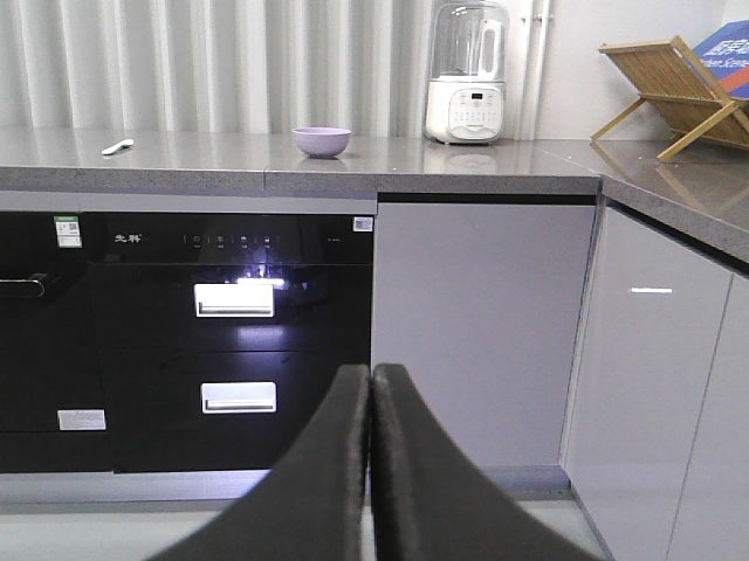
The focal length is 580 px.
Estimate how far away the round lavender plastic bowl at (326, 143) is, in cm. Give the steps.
Actual size ≈ 11.8 cm
Opposite edges: (295, 143), (348, 143)
Size in pixels = 348 - 295 = 53 px
Depth = focal length × actual size / size in pixels = 580 × 11.8 / 53 = 129.1 cm
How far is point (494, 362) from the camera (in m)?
1.341
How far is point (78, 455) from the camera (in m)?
1.356
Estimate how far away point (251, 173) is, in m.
1.150
